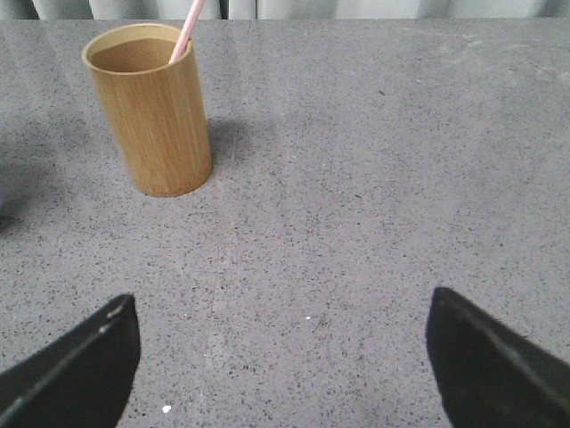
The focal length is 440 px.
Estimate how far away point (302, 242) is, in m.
0.370
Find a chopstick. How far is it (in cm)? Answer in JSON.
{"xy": [188, 27], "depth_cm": 33.6}
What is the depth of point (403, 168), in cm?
42.9
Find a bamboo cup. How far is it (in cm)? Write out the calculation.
Location: (156, 117)
Opposite edges: (127, 26), (192, 189)
Apparent size = √((192 − 127)² + (189 − 26)²) = 175 px
True size ≈ 14.5 cm
Depth = focal length × true size ÷ apparent size = 440 × 14.5 ÷ 175 = 36.5 cm
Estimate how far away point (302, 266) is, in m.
0.353
